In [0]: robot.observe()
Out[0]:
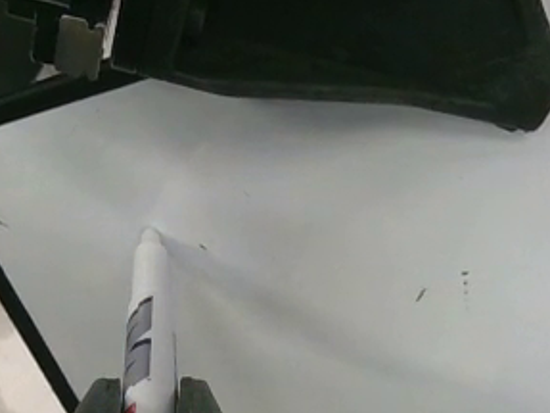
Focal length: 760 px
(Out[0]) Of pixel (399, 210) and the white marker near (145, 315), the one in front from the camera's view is the white marker near (145, 315).
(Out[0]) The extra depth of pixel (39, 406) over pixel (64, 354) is 22 cm.
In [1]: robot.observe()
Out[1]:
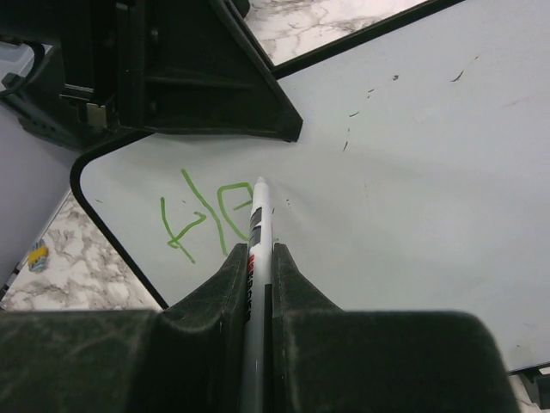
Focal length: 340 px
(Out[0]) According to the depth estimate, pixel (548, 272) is 18 cm from the camera.
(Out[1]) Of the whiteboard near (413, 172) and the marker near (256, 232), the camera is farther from the whiteboard.
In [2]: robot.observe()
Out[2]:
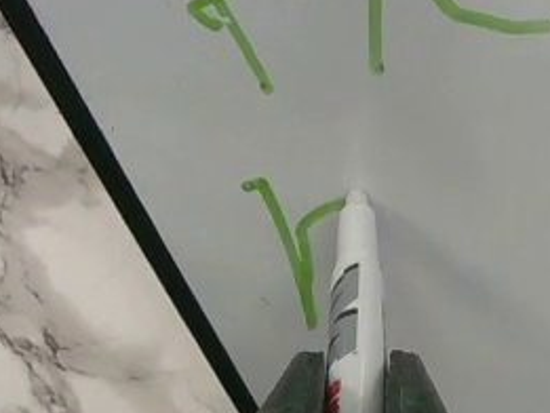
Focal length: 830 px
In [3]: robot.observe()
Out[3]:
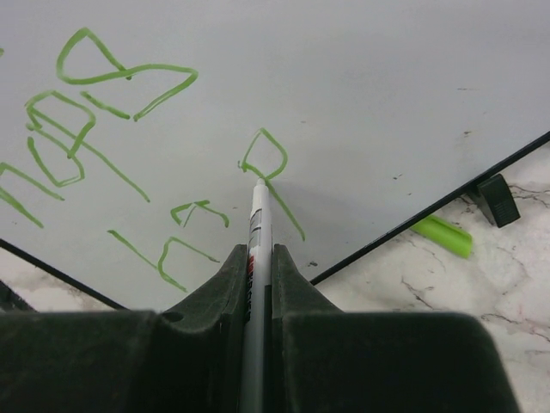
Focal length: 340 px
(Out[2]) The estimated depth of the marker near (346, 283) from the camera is 15 cm.
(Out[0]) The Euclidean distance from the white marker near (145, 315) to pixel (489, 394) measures 10 cm.
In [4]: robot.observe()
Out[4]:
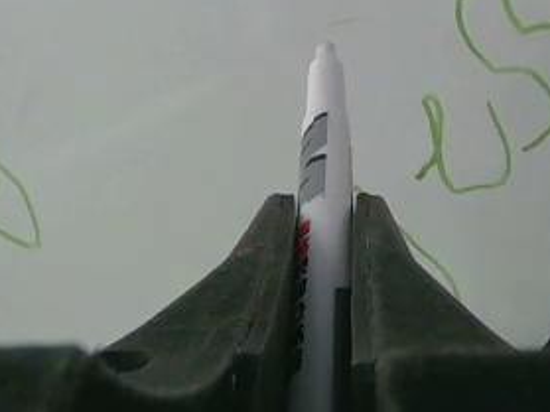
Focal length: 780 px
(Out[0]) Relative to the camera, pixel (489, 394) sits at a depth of 20 cm.
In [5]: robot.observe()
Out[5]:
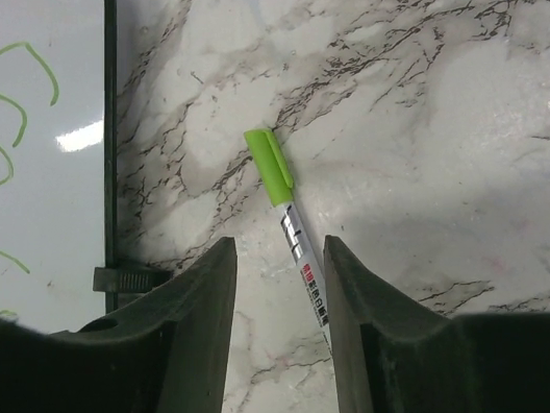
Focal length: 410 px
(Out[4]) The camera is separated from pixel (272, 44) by 29 cm.
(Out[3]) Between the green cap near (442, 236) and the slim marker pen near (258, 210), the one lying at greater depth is the green cap.
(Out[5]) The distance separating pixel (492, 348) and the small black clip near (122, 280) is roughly 22 cm.
